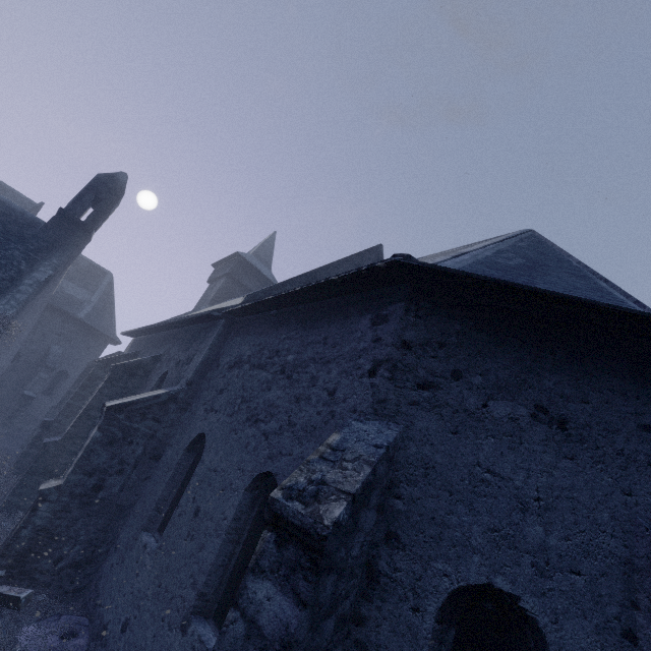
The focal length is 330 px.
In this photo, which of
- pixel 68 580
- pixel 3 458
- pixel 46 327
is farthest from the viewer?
pixel 46 327

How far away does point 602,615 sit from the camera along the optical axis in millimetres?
3037

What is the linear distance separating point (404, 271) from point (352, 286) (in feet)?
3.71

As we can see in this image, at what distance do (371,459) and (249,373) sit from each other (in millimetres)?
4250

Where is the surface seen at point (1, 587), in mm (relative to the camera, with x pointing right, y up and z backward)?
(-5972, -4828, -6000)

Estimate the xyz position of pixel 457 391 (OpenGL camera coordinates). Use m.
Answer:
(1.67, -0.83, -4.13)

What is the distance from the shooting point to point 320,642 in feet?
8.80

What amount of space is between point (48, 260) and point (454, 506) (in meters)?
15.2

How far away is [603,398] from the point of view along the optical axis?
12.8 ft

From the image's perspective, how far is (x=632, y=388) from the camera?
3912mm

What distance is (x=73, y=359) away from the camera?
21.8 metres

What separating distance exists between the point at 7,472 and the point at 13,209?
32.8 feet

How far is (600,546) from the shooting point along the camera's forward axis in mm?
3268

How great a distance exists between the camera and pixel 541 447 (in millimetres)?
3734

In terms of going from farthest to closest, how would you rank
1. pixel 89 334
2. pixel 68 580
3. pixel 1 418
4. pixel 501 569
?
pixel 89 334 → pixel 1 418 → pixel 68 580 → pixel 501 569

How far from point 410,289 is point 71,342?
24.4 metres

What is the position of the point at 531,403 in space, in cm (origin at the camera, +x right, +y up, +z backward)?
(251, -95, -396)

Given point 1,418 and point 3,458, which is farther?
point 1,418

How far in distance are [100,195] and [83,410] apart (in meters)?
9.60

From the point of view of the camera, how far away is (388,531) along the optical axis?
3.53 meters

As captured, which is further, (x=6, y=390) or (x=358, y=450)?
(x=6, y=390)

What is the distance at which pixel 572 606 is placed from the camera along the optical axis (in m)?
3.09

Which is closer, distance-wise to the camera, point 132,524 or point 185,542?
point 185,542
